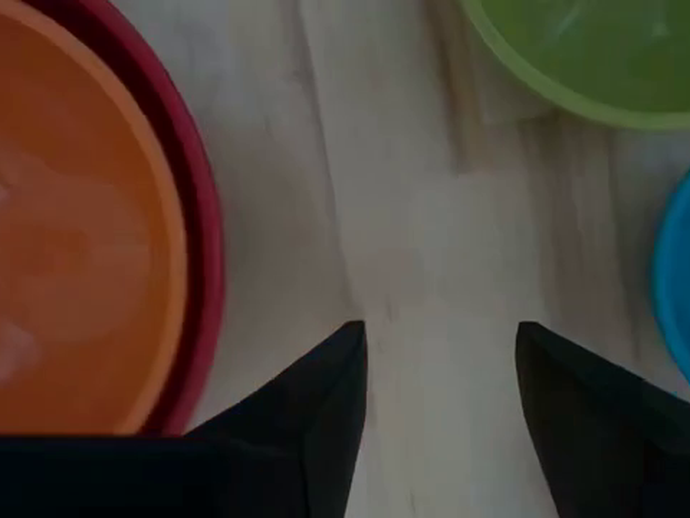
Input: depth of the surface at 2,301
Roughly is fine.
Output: Measured from the camera, the surface at 2,301 is 263 mm away.
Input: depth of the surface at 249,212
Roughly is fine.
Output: Measured from the camera, the surface at 249,212 is 284 mm away.
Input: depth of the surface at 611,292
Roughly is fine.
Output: Measured from the camera, the surface at 611,292 is 262 mm away.
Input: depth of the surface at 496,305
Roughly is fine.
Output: Measured from the camera, the surface at 496,305 is 270 mm away.
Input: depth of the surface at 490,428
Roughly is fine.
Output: Measured from the camera, the surface at 490,428 is 271 mm away.
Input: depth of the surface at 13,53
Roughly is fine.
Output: Measured from the camera, the surface at 13,53 is 210 mm away.
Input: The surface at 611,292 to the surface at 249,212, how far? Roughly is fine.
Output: Between the surface at 611,292 and the surface at 249,212, the distance is 221 mm.
